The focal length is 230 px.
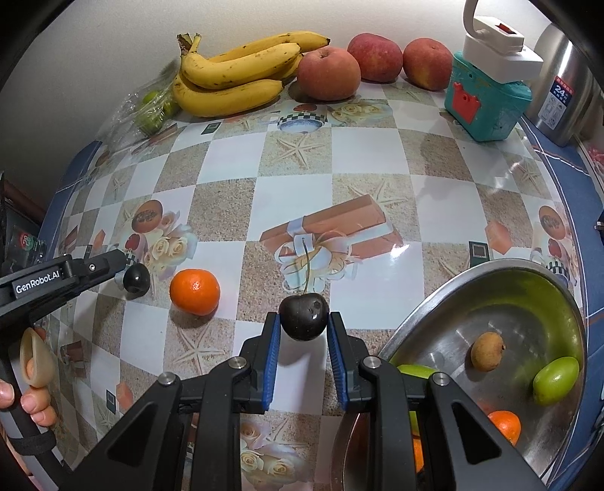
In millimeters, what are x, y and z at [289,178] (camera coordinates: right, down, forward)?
(-10, -69, 190)

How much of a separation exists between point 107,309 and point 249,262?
0.187 m

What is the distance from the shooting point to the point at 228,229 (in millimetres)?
186

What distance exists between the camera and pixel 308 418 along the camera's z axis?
0.130 metres

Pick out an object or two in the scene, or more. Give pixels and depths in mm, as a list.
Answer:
- tablecloth (295,189): 186 mm
- cherry (303,316): 115 mm

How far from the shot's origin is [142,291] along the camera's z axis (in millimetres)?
175

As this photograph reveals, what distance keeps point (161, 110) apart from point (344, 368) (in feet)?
1.265

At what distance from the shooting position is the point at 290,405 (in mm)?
135

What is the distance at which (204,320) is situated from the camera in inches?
6.50

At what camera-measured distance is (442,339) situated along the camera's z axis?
0.129m

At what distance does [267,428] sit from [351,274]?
0.126 metres

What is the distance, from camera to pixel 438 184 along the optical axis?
165 millimetres

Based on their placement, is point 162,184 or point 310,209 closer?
point 310,209

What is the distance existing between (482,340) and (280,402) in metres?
0.142

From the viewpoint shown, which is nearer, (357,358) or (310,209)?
(357,358)

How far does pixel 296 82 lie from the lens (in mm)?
250

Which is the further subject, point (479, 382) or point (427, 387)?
point (479, 382)

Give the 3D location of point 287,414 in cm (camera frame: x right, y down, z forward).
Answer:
(-0.9, 10.6, 13.3)
